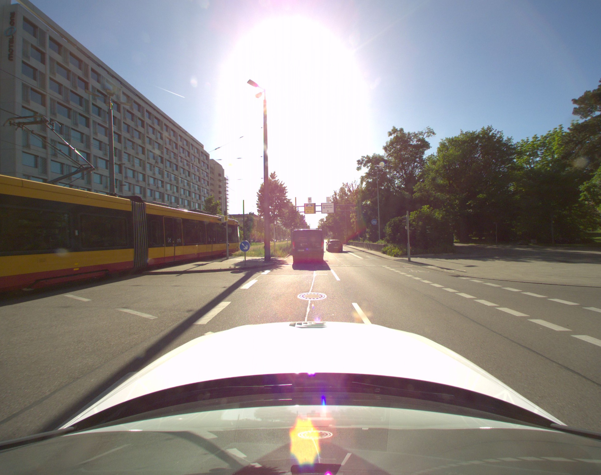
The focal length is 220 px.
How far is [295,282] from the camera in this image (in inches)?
307

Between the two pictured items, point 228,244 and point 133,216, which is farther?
point 228,244

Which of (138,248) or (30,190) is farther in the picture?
(138,248)

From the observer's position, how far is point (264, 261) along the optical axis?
15480 mm

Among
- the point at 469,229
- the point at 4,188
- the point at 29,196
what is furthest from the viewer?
the point at 469,229

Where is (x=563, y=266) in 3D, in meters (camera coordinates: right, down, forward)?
(11.82, 1.39, 10.28)

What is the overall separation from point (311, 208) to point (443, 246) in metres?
21.7

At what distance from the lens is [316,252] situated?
13.9m

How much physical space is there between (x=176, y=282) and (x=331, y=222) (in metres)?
63.5

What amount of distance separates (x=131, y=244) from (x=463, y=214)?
43.4 meters

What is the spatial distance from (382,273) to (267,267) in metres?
5.82

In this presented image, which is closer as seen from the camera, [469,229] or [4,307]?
[4,307]

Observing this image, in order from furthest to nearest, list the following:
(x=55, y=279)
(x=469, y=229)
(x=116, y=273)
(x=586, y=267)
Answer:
(x=469, y=229) → (x=586, y=267) → (x=116, y=273) → (x=55, y=279)

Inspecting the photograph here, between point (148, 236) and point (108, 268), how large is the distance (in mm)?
2474

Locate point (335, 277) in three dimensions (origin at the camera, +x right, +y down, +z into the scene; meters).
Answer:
(1.23, 1.62, 8.88)

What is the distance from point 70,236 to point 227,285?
19.0 ft

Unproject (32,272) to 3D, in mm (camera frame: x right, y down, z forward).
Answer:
(-7713, 1021, 6362)

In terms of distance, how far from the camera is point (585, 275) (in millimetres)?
8175

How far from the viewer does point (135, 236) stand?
32.3 feet

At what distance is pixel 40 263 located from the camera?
6.54 metres

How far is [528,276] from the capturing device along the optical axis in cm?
842

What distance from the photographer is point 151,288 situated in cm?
712

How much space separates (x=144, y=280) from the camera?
8576mm
